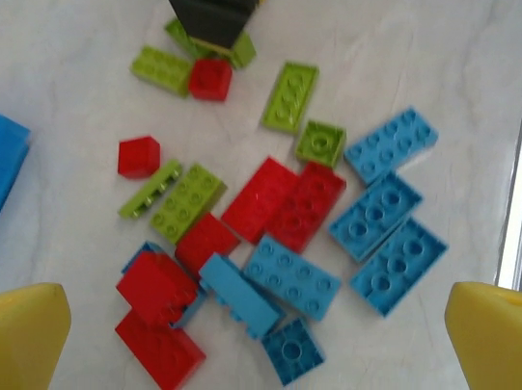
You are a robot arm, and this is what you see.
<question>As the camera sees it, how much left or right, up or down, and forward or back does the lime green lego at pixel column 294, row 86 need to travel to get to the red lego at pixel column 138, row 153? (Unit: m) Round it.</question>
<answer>left: 0.14; down: 0.06; forward: 0.00</answer>
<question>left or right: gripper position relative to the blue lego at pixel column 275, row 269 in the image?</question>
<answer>left</answer>
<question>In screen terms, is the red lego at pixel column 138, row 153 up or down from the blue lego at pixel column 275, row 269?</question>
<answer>up</answer>
